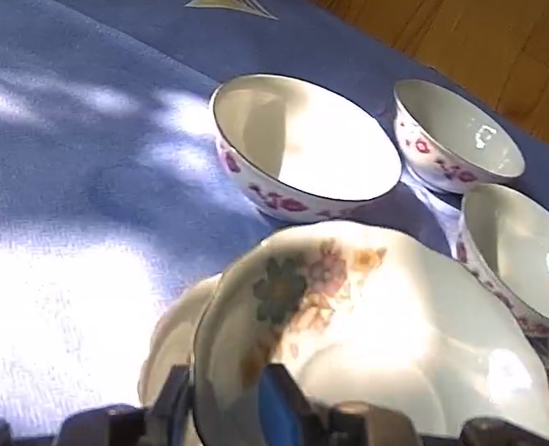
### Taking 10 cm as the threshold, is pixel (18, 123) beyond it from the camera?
Yes.

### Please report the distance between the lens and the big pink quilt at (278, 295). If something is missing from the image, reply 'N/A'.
N/A

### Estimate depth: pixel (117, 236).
24.5 cm.

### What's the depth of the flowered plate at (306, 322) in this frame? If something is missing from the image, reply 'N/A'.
18.3 cm.

